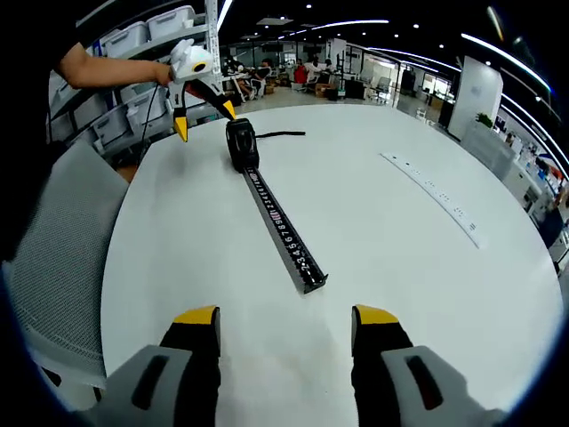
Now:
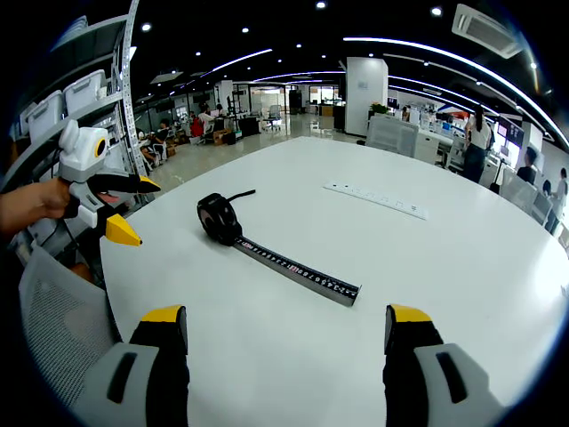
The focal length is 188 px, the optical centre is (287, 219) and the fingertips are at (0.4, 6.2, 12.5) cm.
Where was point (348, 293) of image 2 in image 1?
[308, 275]
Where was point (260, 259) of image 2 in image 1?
[254, 193]
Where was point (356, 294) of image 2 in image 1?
[318, 284]
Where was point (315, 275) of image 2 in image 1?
[290, 233]
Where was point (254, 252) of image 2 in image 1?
[254, 185]
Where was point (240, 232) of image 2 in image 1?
[256, 163]
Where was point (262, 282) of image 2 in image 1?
[242, 219]
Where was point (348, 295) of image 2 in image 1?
[306, 279]
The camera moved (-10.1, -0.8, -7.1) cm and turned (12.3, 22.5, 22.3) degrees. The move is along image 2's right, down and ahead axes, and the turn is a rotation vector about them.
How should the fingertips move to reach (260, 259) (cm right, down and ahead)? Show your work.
In image 1: (254, 193)
Lens distortion: small
With the camera's turn undone = (254, 193) rotated by (-12.3, -22.5, -22.3) degrees = (168, 265)
Disparity in x = 168 − 260 = -92 px
Pixels from centre = 168 − 287 = -119 px
Depth = (focal length × move right − pixels from centre × move ahead) ÷ disparity = (188 × (-10.1) − (-119) × (-7.1)) ÷ (-92) = (-1898.8 − 844.9) ÷ (-92) = -2743.7 ÷ (-92) = 29.8 cm
Right of the camera ≈ -4.5 cm
Down from the camera ≈ 6.4 cm
Offset = (right, down, depth) − fingertips = (-4.5, 6.4, 29.8) − (0.4, 6.2, 12.5) = (-4.9, 0.2, 17.3) cm
Between the fingers? no
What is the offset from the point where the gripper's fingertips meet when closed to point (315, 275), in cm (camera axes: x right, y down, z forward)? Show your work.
In image 1: (290, 233)
Lens distortion: small
With the camera's turn undone = (290, 233) rotated by (-12.3, -22.5, -22.3) degrees = (227, 290)
Disparity in x = 227 − 315 = -88 px
Pixels from centre = 227 − 287 = -60 px
Depth = (focal length × move right − pixels from centre × move ahead) ÷ disparity = (188 × (-10.1) − (-60) × (-7.1)) ÷ (-88) = (-1898.8 − 426) ÷ (-88) = -2324.8 ÷ (-88) = 26.4 cm
Right of the camera ≈ 4.0 cm
Down from the camera ≈ 8.1 cm
Offset = (right, down, depth) − fingertips = (4.0, 8.1, 26.4) − (0.4, 6.2, 12.5) = (3.6, 1.9, 13.9) cm
Between the fingers? no
